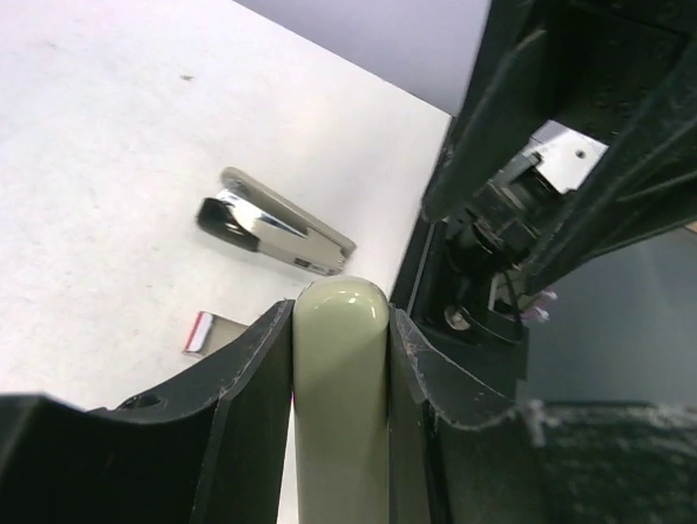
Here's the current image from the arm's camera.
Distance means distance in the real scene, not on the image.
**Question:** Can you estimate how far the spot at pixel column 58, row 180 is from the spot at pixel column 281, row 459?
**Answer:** 41.6 centimeters.

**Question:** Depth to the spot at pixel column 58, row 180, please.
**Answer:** 42.7 centimeters.

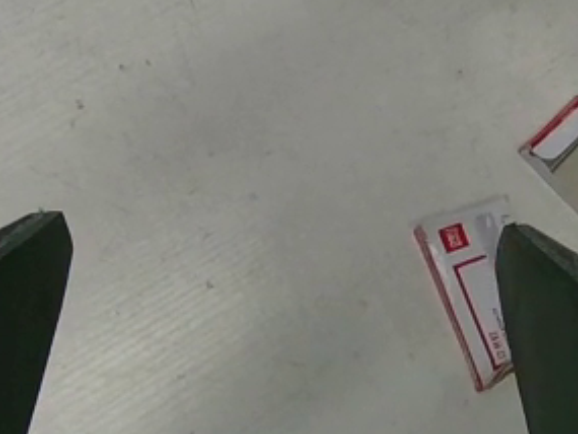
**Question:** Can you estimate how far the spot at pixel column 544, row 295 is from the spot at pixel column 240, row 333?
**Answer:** 20.5 centimeters.

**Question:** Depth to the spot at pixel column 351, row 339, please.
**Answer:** 31.6 centimeters.

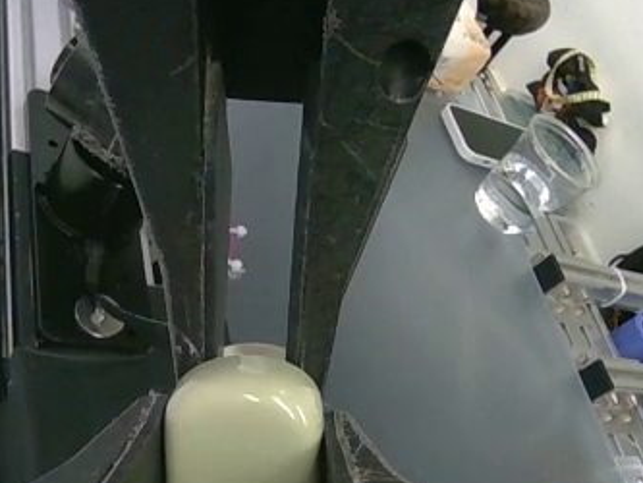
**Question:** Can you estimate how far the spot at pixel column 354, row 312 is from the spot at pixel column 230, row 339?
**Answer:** 12.4 centimeters.

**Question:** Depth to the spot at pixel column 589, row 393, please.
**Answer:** 69.4 centimeters.

